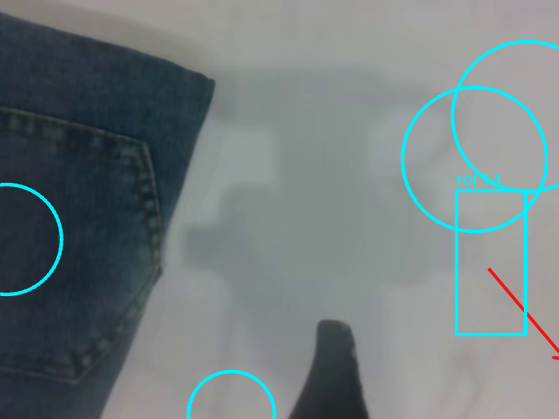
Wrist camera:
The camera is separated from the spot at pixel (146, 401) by 281 mm.
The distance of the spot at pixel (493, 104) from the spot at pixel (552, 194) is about 63 mm.
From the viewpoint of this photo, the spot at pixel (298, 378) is 293 mm away.
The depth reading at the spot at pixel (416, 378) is 306 mm.
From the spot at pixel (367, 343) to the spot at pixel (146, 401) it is 123 mm.
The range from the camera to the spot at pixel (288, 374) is 292 mm.
